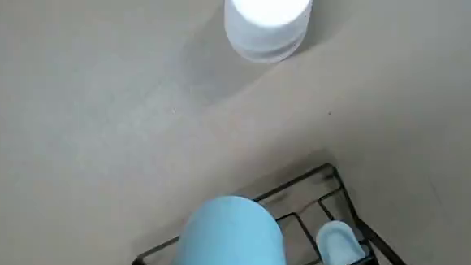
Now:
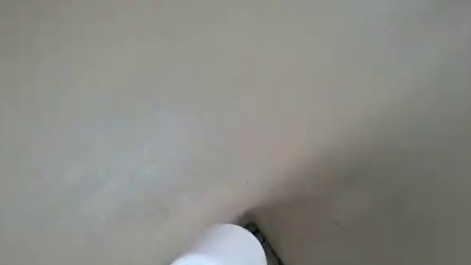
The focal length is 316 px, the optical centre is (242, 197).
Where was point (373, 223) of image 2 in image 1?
out of view
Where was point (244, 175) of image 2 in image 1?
[329, 105]
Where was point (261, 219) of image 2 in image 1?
[339, 163]
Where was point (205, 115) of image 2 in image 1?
hidden
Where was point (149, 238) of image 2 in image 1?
[196, 169]
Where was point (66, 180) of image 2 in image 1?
[97, 80]
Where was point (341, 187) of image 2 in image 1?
[445, 136]
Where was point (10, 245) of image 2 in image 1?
[16, 156]
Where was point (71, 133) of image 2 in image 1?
[110, 16]
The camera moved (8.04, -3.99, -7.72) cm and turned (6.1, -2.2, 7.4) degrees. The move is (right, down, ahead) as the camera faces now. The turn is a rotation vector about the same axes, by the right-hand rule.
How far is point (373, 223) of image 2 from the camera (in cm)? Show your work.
Same point in image 1: out of view, so can't triangulate
Depth by eye ≈ 37.8 cm
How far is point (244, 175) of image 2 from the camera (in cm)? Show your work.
Same point in image 1: (329, 105)
Lens distortion: small
Without the rotation = (329, 105) rotated by (-6.1, 2.2, -7.4) degrees = (329, 129)
Shift in x = 329 - 244 = 85 px
Pixels from centre = 329 - 242 = 87 px
Depth = (focal length * move right - pixels from centre * move ahead) / shift = (316 * 8.04 - 87 * (-7.72)) / 85 = (2540.64 - (-671.64)) / 85 = 3212.28 / 85 = 37.8 cm
